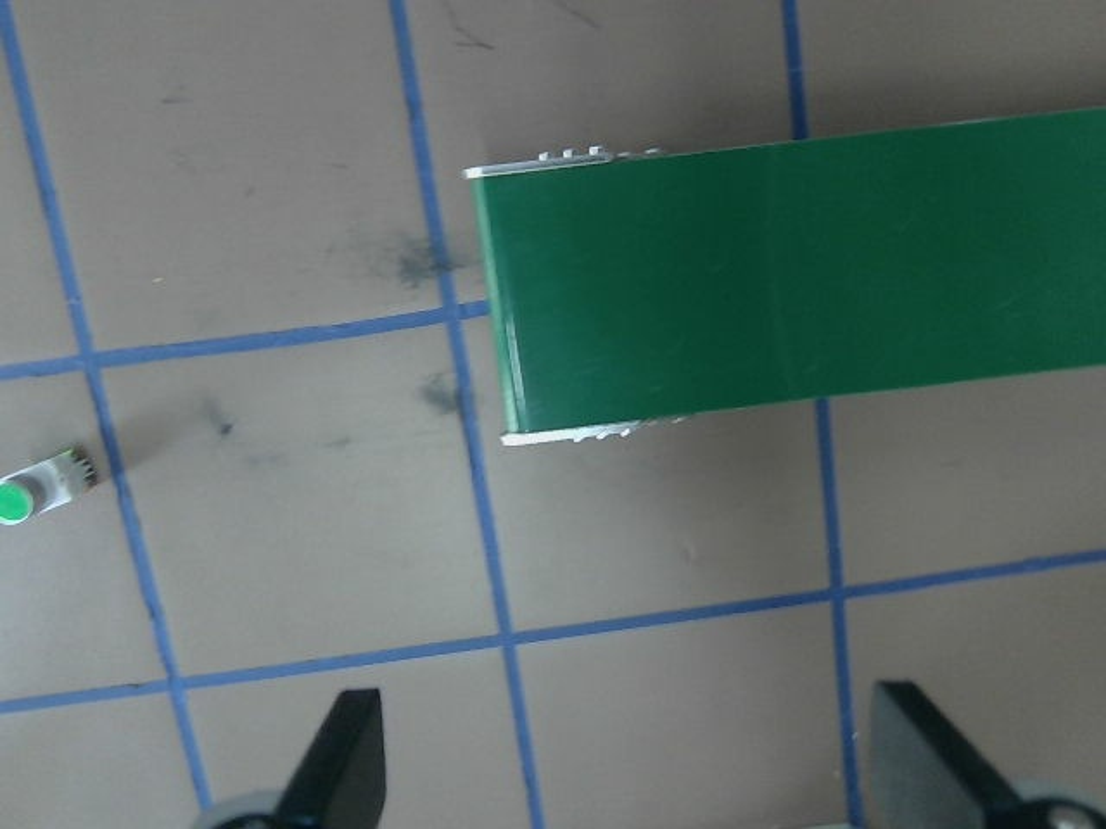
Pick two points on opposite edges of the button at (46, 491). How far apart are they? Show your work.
Physical size ~ 3.0 cm
Edge pixels: (35, 465), (54, 508)
Size in the image = sqrt((54 - 35)**2 + (508 - 465)**2) = 47 px
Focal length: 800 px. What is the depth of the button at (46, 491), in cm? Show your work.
Depth = focal length * physical size / size in the image = 800 * 3.0 / 47 = 51.1 cm
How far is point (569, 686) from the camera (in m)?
0.58
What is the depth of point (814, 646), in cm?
58.4
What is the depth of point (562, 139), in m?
0.51
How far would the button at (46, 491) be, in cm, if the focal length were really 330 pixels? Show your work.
Depth = focal length * physical size / size in the image = 330 * 3.0 / 47 = 21.1 cm
